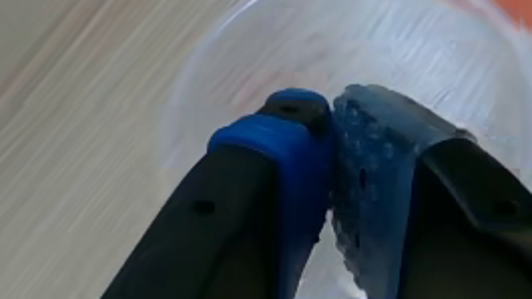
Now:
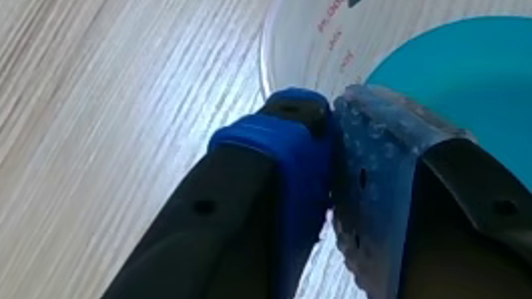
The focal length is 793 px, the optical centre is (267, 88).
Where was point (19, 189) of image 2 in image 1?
out of view
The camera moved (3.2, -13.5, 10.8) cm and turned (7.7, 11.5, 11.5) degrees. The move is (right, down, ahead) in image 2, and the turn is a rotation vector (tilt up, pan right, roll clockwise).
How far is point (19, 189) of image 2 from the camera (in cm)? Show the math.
Same point in image 1: out of view, so can't triangulate
Estimated depth ≈ 27.6 cm
